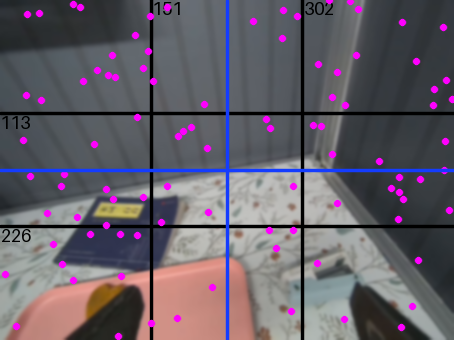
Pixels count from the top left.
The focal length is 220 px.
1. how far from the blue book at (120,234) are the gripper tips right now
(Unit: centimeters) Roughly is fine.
37 centimetres.
